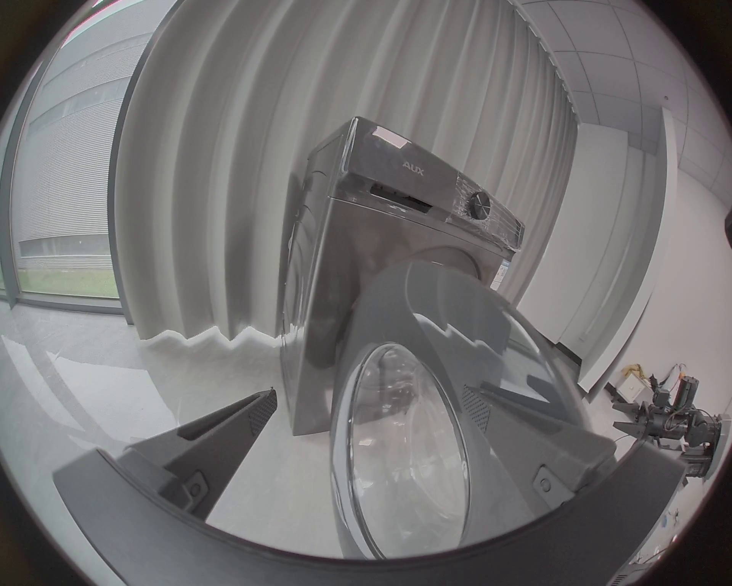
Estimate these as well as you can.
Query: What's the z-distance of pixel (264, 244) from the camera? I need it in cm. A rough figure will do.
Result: 72 centimeters
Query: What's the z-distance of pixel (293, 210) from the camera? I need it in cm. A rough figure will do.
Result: 67 centimeters
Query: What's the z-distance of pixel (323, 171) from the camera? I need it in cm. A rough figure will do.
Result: 31 centimeters
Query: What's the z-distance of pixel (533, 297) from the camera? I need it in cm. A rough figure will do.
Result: 201 centimeters
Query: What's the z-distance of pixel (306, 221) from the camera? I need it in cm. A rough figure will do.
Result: 40 centimeters
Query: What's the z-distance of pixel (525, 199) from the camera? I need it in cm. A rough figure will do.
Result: 124 centimeters
